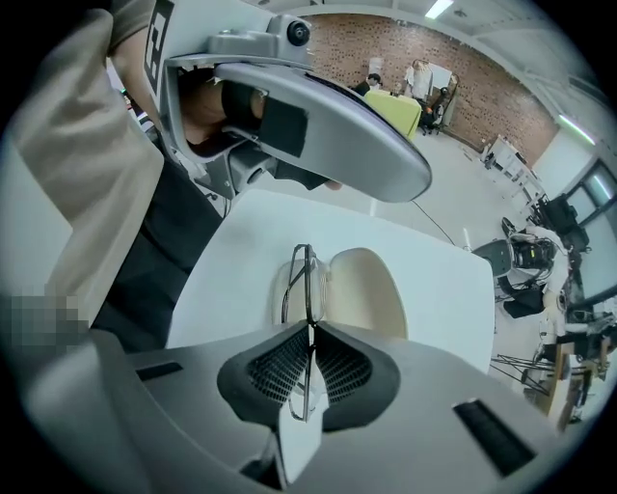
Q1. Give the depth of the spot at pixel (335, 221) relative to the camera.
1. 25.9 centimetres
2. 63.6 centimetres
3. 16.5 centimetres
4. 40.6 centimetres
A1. 1.

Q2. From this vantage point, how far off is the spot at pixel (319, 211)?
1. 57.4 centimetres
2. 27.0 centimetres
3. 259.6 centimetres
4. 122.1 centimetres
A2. 2.

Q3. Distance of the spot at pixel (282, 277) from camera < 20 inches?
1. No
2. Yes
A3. 2.

